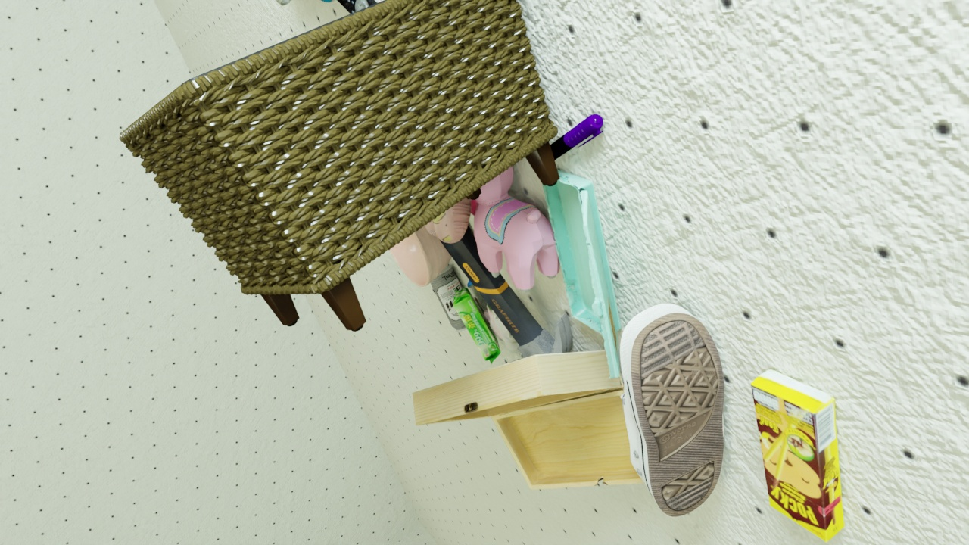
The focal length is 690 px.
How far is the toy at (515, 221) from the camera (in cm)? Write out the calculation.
Edge pixels: (489, 180), (553, 276)
Actual size across the view ≈ 13.1 cm
Size in the image = √((553 - 489)² + (276 - 180)²) = 115 px
Distance from the camera = focal length · actual size / size in the image = 690 · 13.1 / 115 = 78.6 cm
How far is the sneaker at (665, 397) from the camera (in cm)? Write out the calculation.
Edge pixels: (666, 304), (682, 514)
Actual size across the view ≈ 20.9 cm
Size in the image = √((682 - 666)² + (514 - 304)²) = 211 px
Distance from the camera = focal length · actual size / size in the image = 690 · 20.9 / 211 = 68.3 cm
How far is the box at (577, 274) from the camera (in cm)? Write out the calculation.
Edge pixels: (568, 173), (610, 375)
Actual size across the view ≈ 21.0 cm
Size in the image = √((610 - 568)² + (375 - 173)²) = 206 px
Distance from the camera = focal length · actual size / size in the image = 690 · 21.0 / 206 = 70.3 cm
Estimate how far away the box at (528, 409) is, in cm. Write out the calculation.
Edge pixels: (415, 422), (623, 408)
Actual size across the view ≈ 25.8 cm
Size in the image = √((623 - 415)² + (422 - 408)²) = 208 px
Distance from the camera = focal length · actual size / size in the image = 690 · 25.8 / 208 = 85.6 cm
